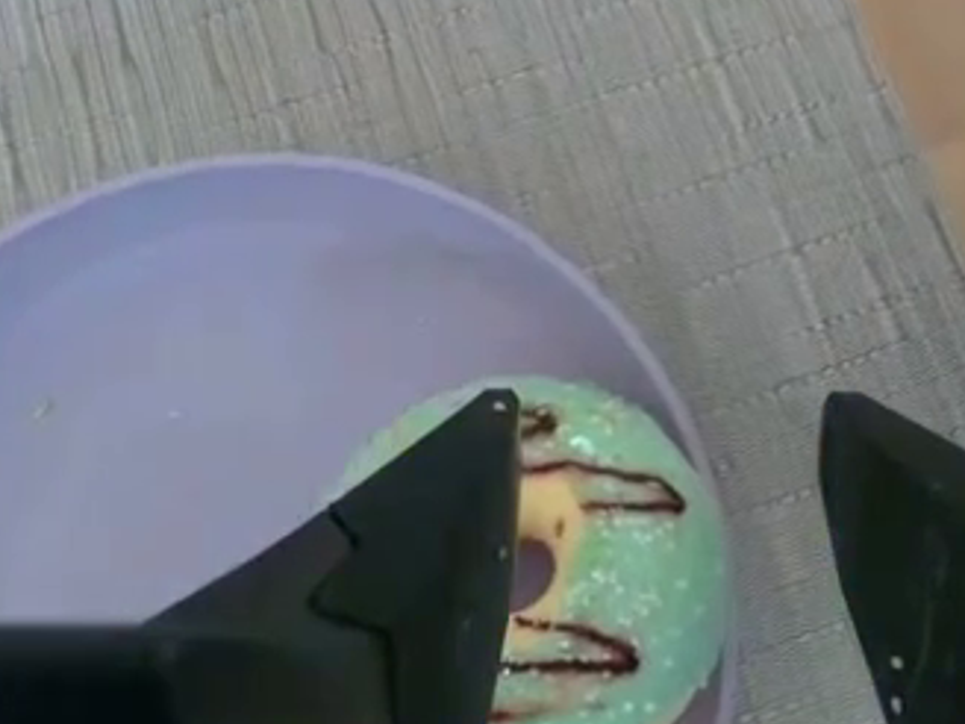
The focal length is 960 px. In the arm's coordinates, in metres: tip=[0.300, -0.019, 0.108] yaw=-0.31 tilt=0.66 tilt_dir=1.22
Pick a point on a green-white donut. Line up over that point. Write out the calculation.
Green-white donut: pixel (589, 581)
Spot straight below the gripper: (622, 524)
Error right in the image: about -0.006 m
Error up in the image: about -0.010 m
Image right, in the arm's axes = (cos(yaw), sin(yaw)) = (cos(-0.31), sin(-0.31)) = (0.952, -0.305)
Image up, in the arm's axes = (-sin(yaw), cos(yaw)) = (0.305, 0.952)
Move = error right * image right + error up * image up = -0.006 * (0.952, -0.305) + (-0.010) * (0.305, 0.952) = (-0.009, -0.008) m
Target = tip + move = (0.300, -0.019) + (-0.009, -0.008) = (0.291, -0.027) m
Distance to move = sqrt((-0.009)^2 + (-0.008)^2) = 0.012 m
Lined up before the move (within 0.02 m)? 0.012 < 0.02, so yes
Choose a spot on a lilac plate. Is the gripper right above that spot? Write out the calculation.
Lilac plate: pixel (77, 422)
Spot straight below the gripper: (622, 524)
Error right in the image: about -0.122 m
Error up in the image: about 0.025 m
Image right, in the arm's axes = (cos(yaw), sin(yaw)) = (cos(-0.31), sin(-0.31)) = (0.952, -0.305)
Image up, in the arm's axes = (-sin(yaw), cos(yaw)) = (0.305, 0.952)
Move = error right * image right + error up * image up = -0.122 * (0.952, -0.305) + 0.025 * (0.305, 0.952) = (-0.109, 0.061) m
Target = tip + move = (0.300, -0.019) + (-0.109, 0.061) = (0.191, 0.042) m
Distance to move = sqrt((-0.109)^2 + 0.061^2) = 0.125 m
Lined up (within 0.02 m)? 0.125 >= 0.02, so no
